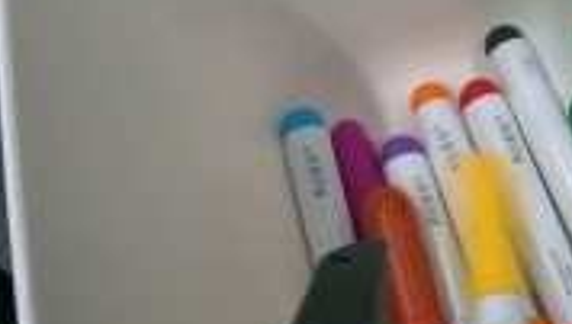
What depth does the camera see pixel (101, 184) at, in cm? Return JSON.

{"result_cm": 12.1}

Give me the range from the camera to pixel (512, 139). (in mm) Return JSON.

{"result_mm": 215}

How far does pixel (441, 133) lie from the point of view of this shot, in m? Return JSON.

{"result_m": 0.225}

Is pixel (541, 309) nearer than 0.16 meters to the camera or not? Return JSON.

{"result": false}

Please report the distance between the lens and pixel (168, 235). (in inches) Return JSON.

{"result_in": 5.3}

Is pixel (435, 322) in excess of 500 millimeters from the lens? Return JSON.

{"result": false}

